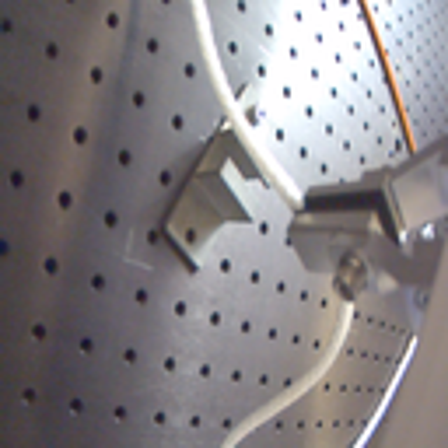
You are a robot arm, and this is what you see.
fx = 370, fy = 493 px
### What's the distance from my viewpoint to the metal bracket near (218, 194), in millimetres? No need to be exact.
195mm, roughly.

